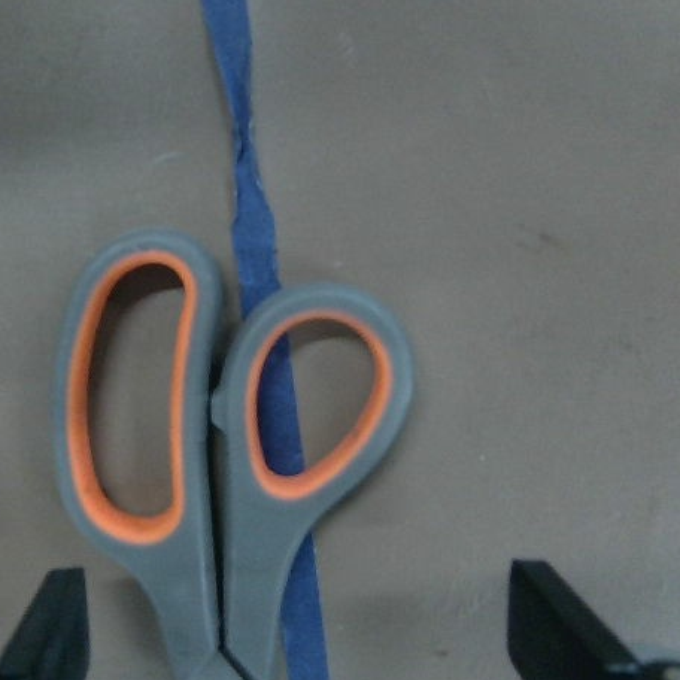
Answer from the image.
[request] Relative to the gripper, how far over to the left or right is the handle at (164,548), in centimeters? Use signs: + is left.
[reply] 2.9
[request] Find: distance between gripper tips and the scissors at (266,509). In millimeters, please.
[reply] 20
